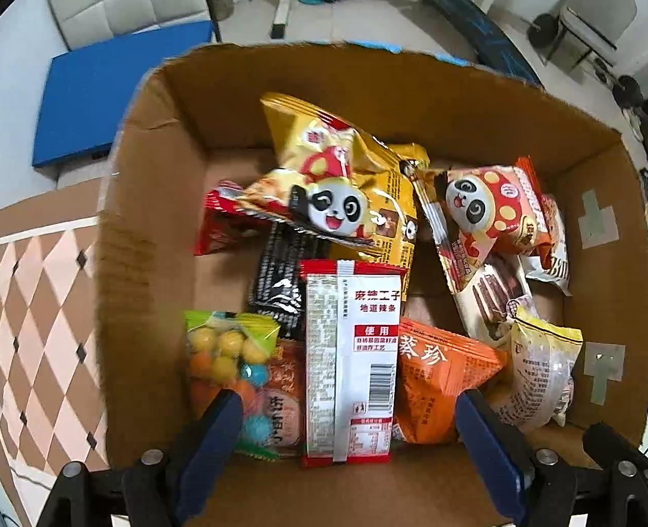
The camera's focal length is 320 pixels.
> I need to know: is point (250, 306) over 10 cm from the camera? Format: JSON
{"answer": true}
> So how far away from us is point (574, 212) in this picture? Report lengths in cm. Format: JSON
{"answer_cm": 21.7}
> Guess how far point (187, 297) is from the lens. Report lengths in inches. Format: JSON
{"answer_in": 8.0}
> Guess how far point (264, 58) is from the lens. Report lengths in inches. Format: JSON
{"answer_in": 5.6}
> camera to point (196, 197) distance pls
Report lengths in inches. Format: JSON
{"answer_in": 8.6}
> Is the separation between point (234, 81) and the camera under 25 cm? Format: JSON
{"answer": true}
